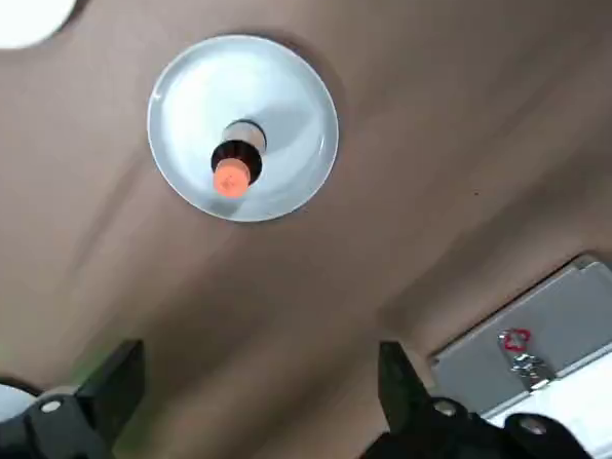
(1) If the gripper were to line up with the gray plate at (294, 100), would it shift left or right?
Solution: Easy: right.
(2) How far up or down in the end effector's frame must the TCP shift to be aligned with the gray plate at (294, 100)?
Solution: Shift 5 in up.
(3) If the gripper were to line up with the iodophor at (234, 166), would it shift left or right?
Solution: Easy: left.
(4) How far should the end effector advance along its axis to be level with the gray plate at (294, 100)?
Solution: Looks like 9 in.
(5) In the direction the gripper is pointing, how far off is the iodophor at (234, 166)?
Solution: About 7 in.
